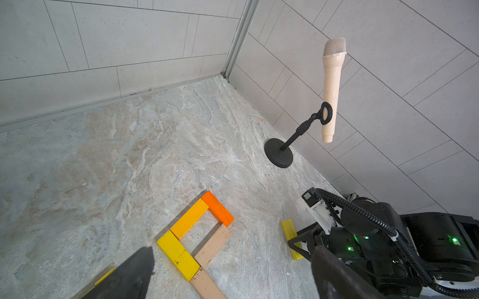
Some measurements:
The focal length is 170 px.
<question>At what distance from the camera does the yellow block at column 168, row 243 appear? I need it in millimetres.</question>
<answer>316</answer>
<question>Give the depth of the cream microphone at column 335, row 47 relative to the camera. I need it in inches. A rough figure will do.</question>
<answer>14</answer>
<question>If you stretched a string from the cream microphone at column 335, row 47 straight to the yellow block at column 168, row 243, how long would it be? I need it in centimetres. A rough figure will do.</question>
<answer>52</answer>
